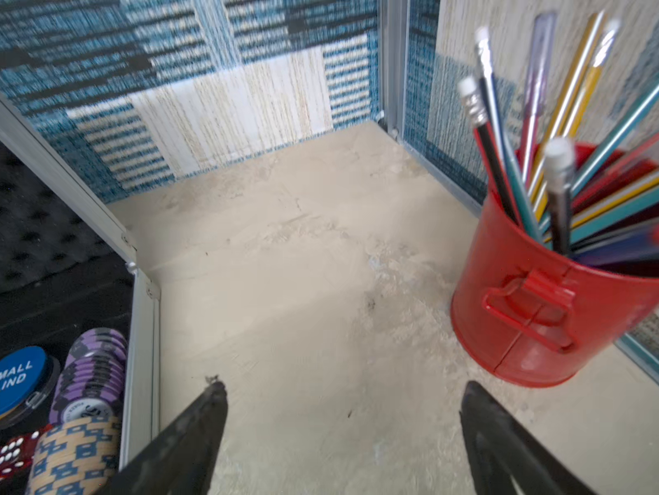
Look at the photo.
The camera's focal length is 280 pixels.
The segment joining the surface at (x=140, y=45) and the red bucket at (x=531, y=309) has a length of 447 mm.
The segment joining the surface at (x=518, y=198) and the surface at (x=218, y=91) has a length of 384 mm.
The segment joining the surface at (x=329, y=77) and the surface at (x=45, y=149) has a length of 336 mm.
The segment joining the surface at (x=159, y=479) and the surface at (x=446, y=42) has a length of 425 mm.
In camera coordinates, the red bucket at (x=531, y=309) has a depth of 133 mm.
